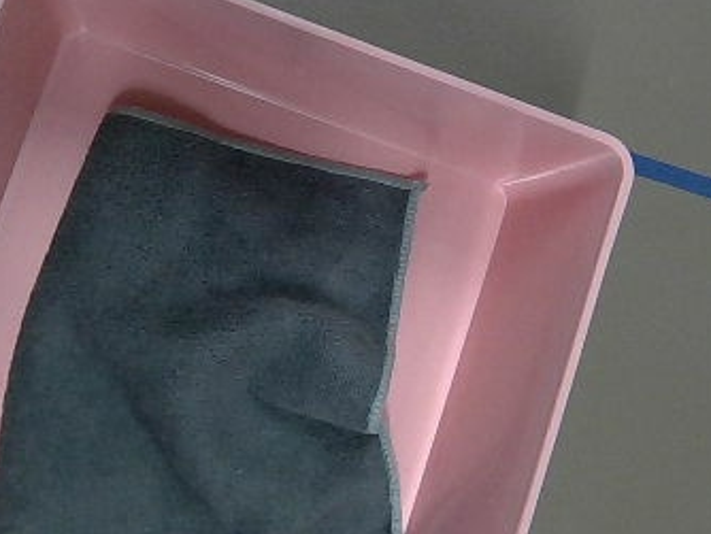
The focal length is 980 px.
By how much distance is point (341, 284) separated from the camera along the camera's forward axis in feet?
1.515

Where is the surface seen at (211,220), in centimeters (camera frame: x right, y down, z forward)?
(-6.6, -2.2, 44.9)

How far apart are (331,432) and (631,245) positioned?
0.569ft

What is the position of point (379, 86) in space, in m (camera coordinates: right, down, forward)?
(0.010, -0.074, 0.398)

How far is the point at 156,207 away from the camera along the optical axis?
0.441 m

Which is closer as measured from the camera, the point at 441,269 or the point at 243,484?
the point at 243,484

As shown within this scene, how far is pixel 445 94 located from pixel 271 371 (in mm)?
149

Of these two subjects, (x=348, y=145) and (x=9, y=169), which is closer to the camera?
(x=9, y=169)

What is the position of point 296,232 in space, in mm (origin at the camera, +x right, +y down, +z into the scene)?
(-27, -16, 458)

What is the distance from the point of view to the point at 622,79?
0.492 metres

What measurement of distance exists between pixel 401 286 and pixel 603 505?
0.477ft

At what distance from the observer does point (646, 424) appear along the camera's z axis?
1.611ft

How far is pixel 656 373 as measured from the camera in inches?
19.39

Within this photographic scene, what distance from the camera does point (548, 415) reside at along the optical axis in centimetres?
37.9

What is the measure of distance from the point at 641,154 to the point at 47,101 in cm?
28.7

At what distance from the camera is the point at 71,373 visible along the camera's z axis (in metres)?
0.431

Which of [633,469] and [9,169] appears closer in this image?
[9,169]

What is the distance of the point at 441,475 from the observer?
0.452 meters

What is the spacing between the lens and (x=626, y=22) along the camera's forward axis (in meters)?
0.493

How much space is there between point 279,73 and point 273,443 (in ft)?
0.545

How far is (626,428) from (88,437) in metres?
0.255
